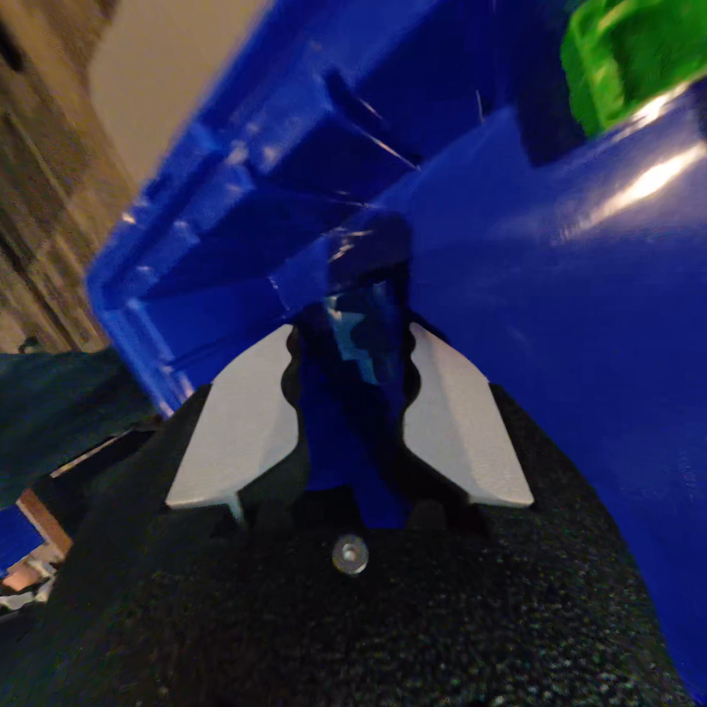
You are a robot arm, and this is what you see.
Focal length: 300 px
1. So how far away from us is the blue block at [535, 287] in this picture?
Looks like 14.7 cm.
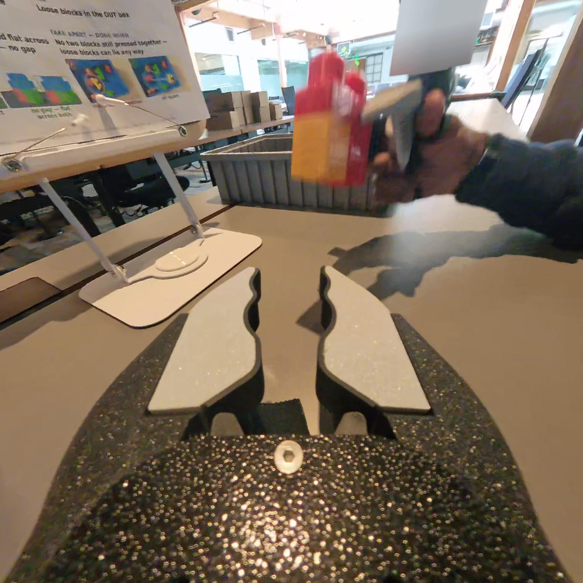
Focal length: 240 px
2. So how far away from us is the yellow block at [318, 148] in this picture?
Looks like 16.8 cm.
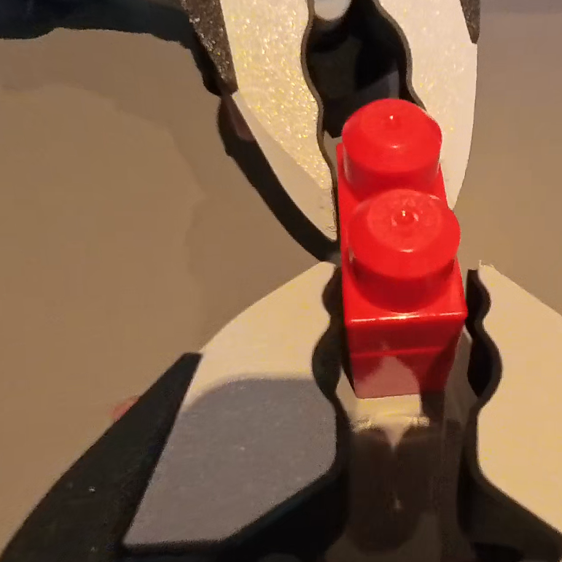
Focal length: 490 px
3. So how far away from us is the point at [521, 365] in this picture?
Looks like 8.4 cm.
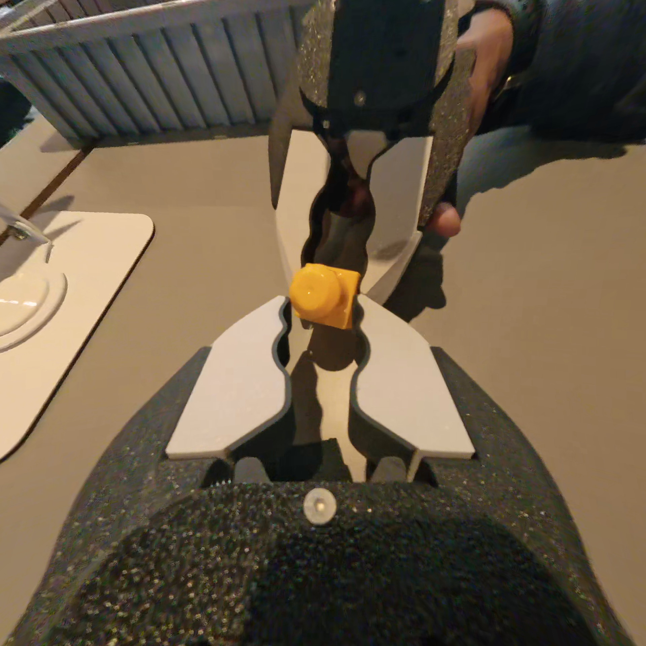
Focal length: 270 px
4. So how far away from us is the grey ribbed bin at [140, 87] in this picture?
Looks like 30.5 cm.
